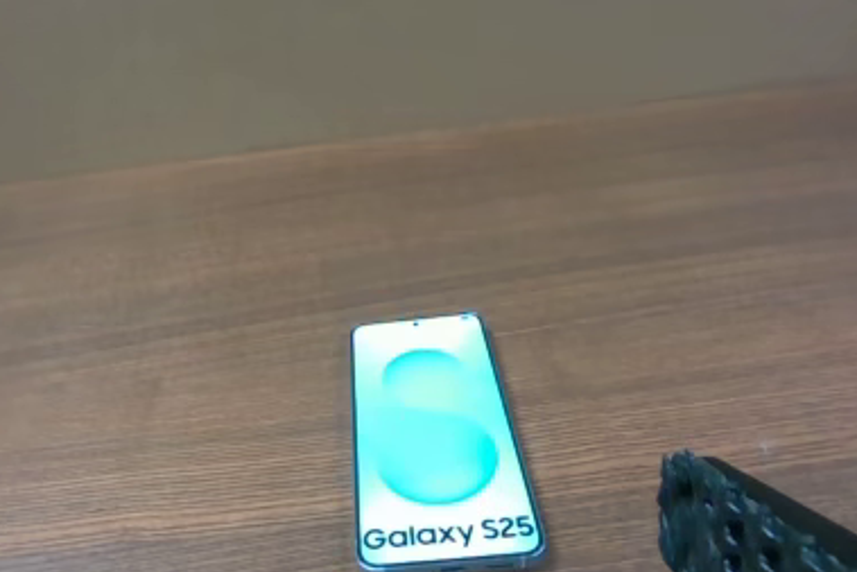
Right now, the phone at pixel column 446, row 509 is 21.0 cm from the gripper tips.
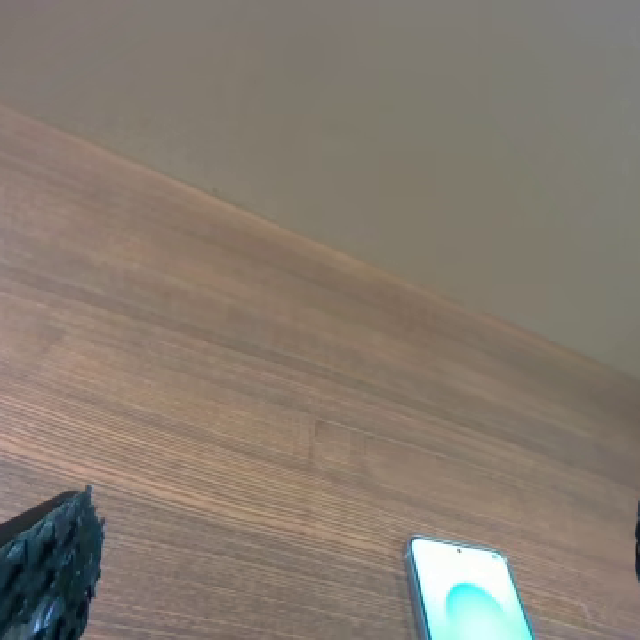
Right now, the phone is 25.7 cm from the gripper tips.
